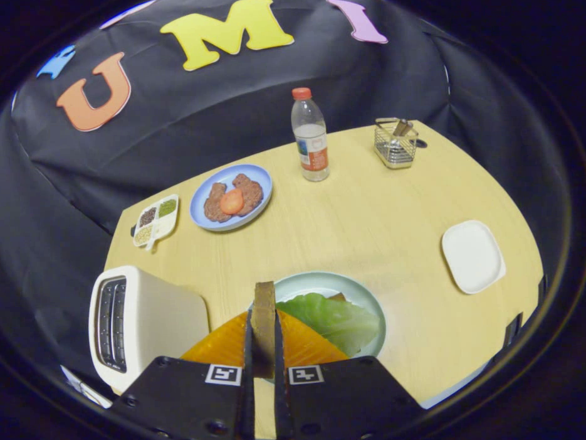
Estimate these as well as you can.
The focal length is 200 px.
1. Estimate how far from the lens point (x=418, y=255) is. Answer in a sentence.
From where the picture was taken, point (x=418, y=255) is about 287 mm away.
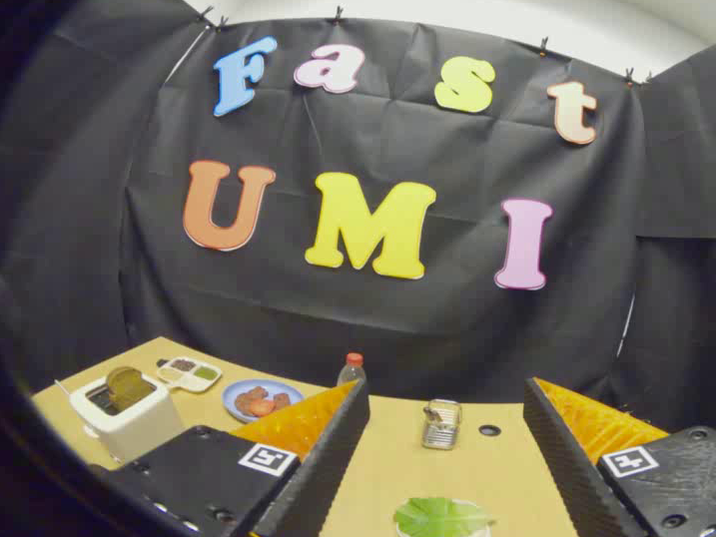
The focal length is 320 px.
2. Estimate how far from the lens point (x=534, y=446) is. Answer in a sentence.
From where the picture was taken, point (x=534, y=446) is about 523 mm away.
